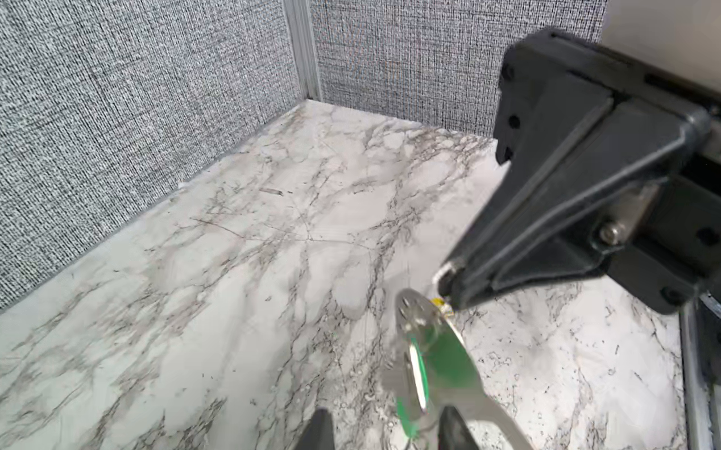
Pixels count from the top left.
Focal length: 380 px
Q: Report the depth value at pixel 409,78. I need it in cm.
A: 77.3 cm.
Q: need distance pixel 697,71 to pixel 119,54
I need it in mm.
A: 664 mm.
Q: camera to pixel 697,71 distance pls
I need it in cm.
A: 11.8 cm.
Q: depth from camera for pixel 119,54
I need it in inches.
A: 22.2 in.
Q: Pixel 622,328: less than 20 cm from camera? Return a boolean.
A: False
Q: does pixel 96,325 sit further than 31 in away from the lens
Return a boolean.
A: False
